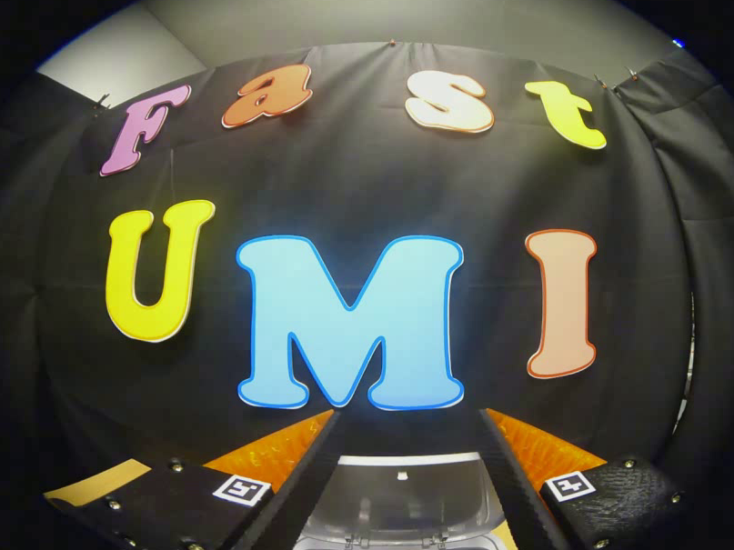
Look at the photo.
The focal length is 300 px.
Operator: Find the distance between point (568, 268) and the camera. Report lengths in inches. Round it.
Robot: 16 inches
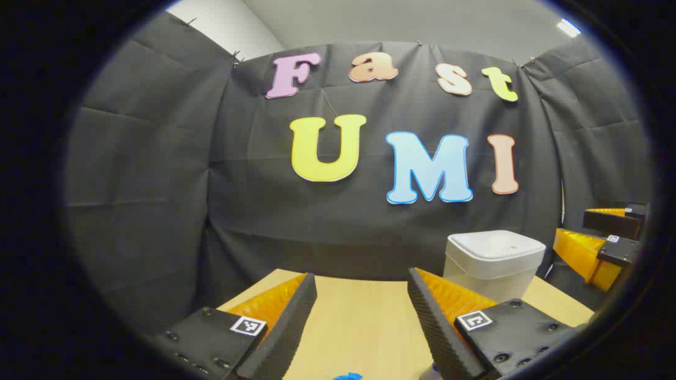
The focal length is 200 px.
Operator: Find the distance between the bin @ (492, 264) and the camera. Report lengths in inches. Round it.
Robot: 11 inches
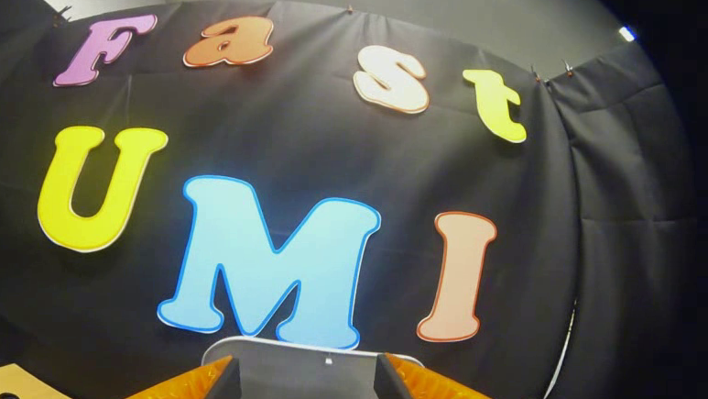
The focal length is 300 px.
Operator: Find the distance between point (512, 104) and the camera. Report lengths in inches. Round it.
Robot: 29 inches
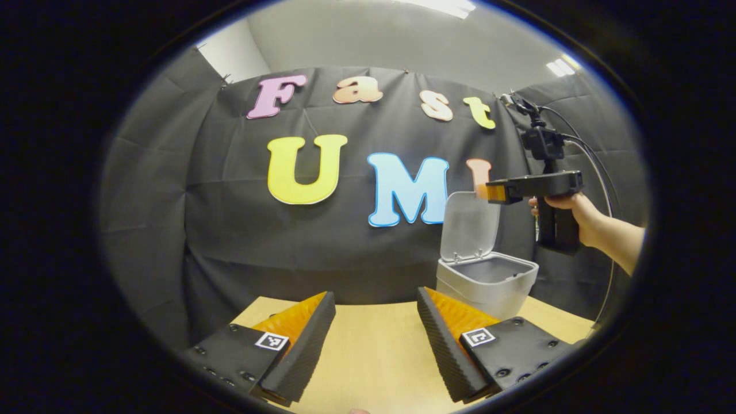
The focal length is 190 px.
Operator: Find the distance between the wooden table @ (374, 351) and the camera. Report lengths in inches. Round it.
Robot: 15 inches
